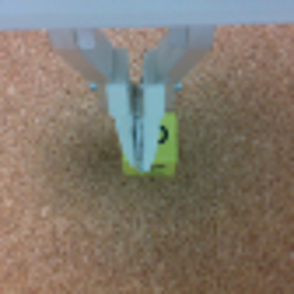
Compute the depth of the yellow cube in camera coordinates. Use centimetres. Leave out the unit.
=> 23
